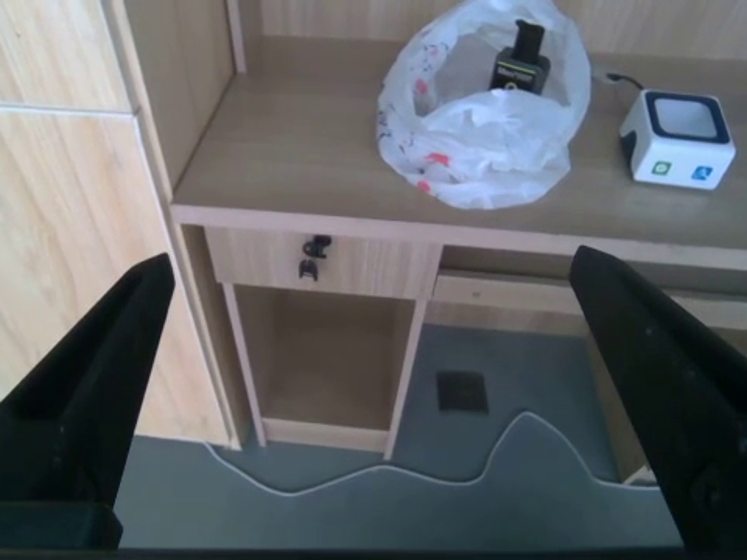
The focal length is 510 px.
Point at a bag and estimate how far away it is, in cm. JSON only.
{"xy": [472, 140], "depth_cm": 48.8}
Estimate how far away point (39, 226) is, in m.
0.579
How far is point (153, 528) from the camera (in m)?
0.903
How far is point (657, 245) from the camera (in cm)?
51.8
